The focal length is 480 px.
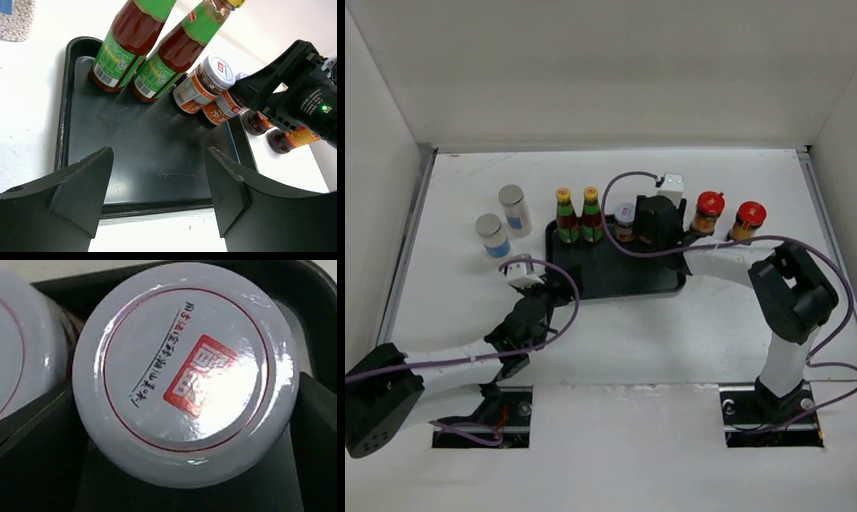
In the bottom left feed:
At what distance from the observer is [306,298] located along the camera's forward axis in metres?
0.211

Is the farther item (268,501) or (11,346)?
(268,501)

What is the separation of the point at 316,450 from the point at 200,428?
2.9 cm

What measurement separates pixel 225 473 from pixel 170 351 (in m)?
0.034

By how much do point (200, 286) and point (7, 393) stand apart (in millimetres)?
62

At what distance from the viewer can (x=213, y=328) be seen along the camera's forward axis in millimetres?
126

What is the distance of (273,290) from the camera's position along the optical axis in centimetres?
22.0

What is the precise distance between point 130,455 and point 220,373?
3.1 cm

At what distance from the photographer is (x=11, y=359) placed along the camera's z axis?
140 mm

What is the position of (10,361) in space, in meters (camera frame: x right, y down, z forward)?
(-0.045, -0.007, 0.140)

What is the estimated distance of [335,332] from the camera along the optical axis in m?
0.200

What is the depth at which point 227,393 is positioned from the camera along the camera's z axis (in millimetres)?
123

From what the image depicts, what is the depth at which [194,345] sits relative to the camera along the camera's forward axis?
0.126 meters

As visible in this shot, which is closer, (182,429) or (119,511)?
(182,429)

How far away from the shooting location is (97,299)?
22.2cm

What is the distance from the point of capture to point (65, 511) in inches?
5.10

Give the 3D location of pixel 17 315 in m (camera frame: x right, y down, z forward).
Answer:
(-0.043, -0.021, 0.141)

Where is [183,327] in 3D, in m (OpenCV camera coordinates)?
(0.004, -0.016, 0.127)

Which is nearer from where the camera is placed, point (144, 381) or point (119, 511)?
point (144, 381)
